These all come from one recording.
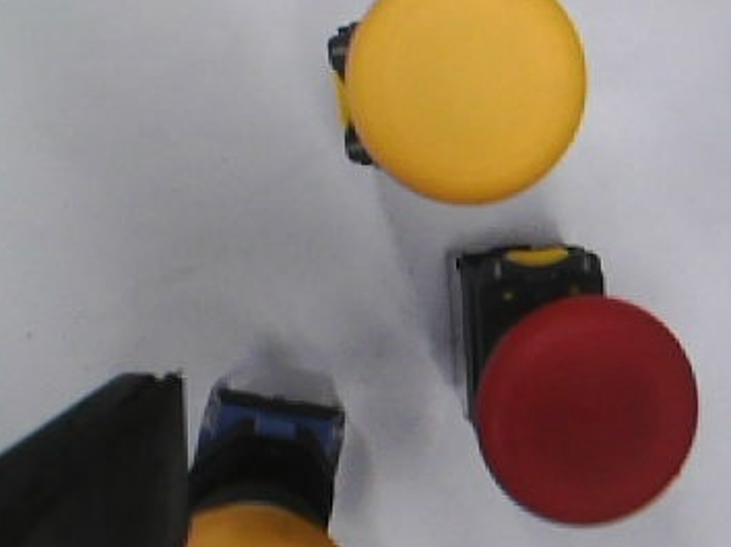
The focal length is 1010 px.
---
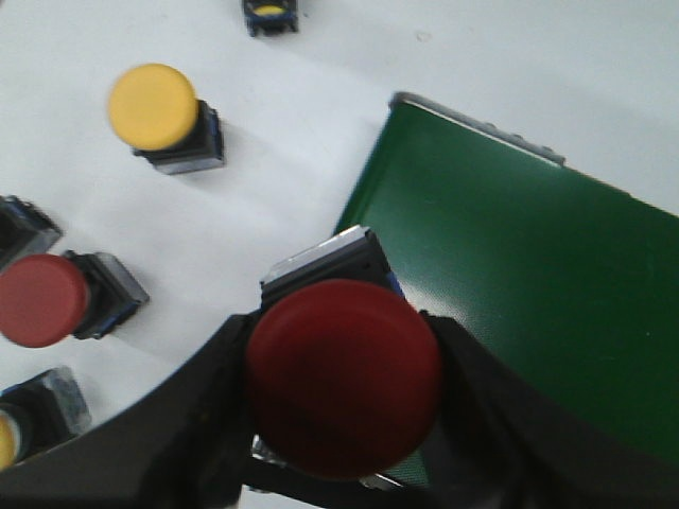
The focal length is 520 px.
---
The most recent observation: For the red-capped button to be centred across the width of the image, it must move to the right.
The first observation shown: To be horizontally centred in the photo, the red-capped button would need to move left.
